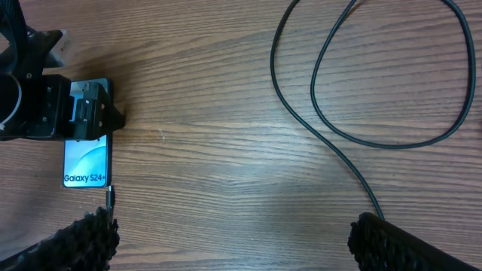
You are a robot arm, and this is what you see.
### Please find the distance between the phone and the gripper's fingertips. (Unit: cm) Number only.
32.6

